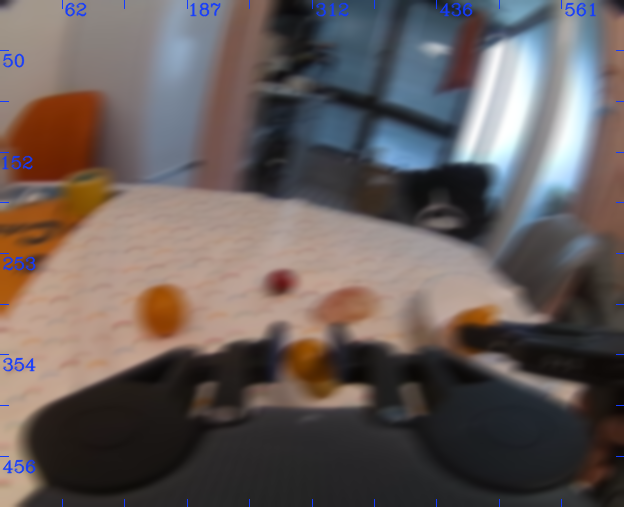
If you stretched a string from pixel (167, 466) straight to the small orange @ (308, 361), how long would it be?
about 0.091 m

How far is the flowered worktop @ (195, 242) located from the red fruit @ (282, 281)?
about 0.130 m

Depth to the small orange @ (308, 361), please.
about 0.127 m

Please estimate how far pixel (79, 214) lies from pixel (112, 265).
about 0.156 m

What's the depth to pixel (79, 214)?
about 0.320 m

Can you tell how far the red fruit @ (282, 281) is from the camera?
about 0.291 m

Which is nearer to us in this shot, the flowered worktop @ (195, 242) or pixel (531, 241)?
the flowered worktop @ (195, 242)

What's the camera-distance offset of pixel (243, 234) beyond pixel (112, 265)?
about 0.123 m

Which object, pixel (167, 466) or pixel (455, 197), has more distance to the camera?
pixel (455, 197)

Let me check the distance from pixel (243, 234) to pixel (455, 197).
about 1.041 m

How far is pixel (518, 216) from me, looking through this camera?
about 1.065 m

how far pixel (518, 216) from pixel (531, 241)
about 0.137 m

